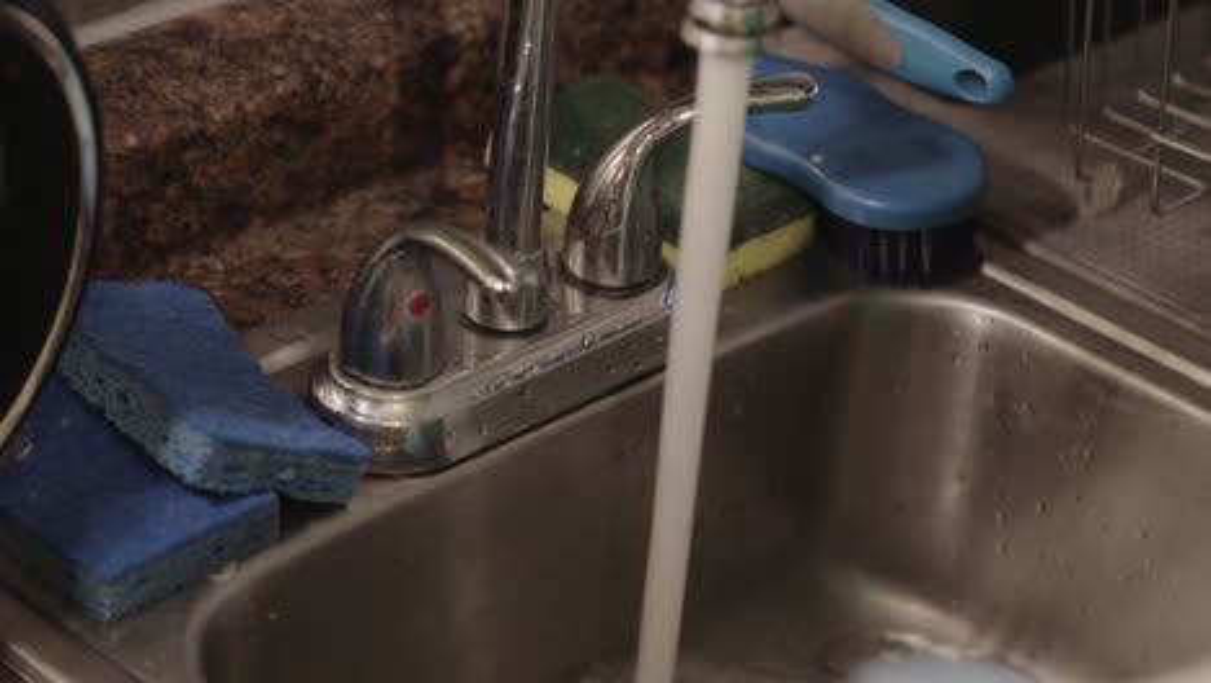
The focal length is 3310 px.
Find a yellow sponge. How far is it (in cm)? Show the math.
Location: (609, 122)
Endpoints: (552, 122), (806, 247)
Size in the image = √((806 − 552)² + (247 − 122)²) = 283 px
True size ≈ 11.1 cm
Depth = focal length × true size / size in the image = 3310 × 11.1 / 283 = 129.8 cm
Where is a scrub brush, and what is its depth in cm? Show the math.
Location: (875, 177)
Endpoints: (756, 76), (976, 260)
Size in the image = √((976 − 756)² + (260 − 76)²) = 287 px
True size ≈ 11.3 cm
Depth = focal length × true size / size in the image = 3310 × 11.3 / 287 = 130.3 cm
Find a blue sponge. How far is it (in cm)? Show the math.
Location: (200, 397)
Endpoints: (81, 314), (350, 495)
Size in the image = √((350 − 81)² + (495 − 314)²) = 324 px
True size ≈ 11.2 cm
Depth = focal length × true size / size in the image = 3310 × 11.2 / 324 = 114.4 cm
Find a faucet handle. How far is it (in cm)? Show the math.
Location: (632, 195)
Endpoints: (565, 272), (806, 73)
Size in the image = √((806 − 565)² + (272 − 73)²) = 313 px
True size ≈ 11.7 cm
Depth = focal length × true size / size in the image = 3310 × 11.7 / 313 = 123.7 cm
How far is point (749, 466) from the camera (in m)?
1.304
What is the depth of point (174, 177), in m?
1.256
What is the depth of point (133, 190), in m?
1.244
